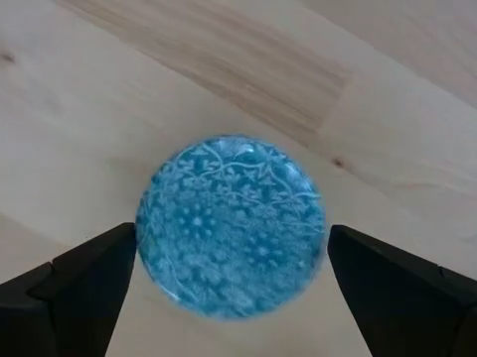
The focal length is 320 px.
### What is the distance between the camera and the blue tin at (228, 227)?
A: 105 mm B: 162 mm C: 250 mm
A

### If I want the fingers aimed exactly at the blue tin at (228, 227), how do I shift them without going forward? Measure in mm.
Left: 2 mm and up: 6 mm.

